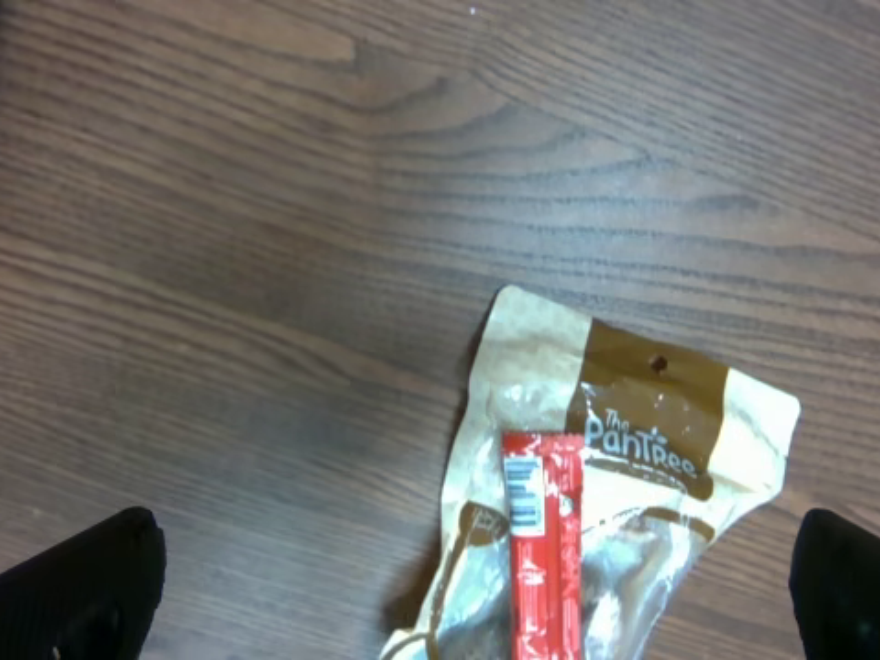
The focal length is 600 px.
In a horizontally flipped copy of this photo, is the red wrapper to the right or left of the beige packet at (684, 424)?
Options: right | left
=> right
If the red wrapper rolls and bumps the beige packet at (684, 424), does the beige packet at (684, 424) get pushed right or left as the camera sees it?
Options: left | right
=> right
